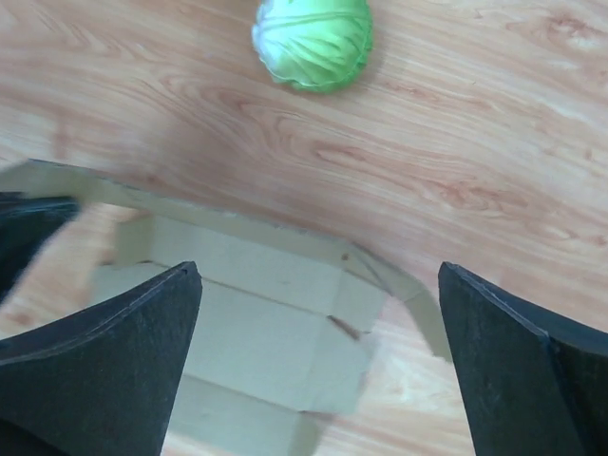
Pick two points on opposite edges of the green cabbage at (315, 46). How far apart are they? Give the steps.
True span ≈ 9.7 cm
Edge pixels: (254, 46), (372, 46)
Span in the image = 372 - 254 = 118 px
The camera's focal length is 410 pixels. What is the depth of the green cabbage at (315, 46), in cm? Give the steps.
Depth = focal length × true span / span in the image = 410 × 9.7 / 118 = 33.7 cm
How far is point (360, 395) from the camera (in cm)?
38.0
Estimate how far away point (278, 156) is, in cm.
38.4
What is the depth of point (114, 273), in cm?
38.0
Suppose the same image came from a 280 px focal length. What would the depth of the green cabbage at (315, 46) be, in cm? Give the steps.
Depth = focal length × true span / span in the image = 280 × 9.7 / 118 = 23.0 cm
